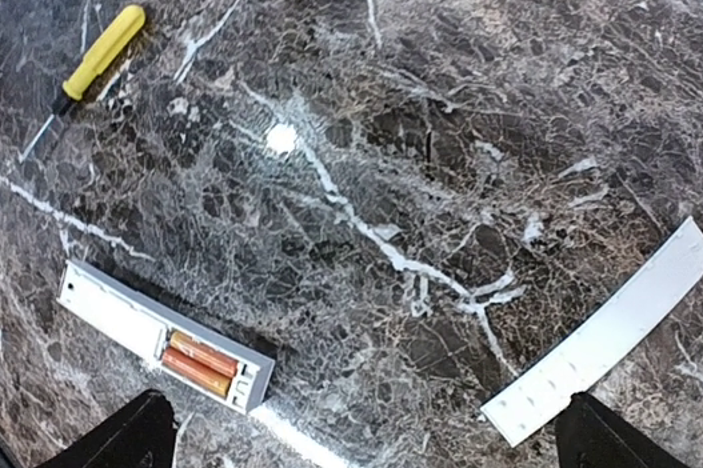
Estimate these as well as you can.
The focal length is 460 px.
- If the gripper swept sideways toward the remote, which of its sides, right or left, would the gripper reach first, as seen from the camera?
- Right
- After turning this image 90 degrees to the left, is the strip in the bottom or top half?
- Top
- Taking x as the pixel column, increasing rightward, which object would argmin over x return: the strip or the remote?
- The remote
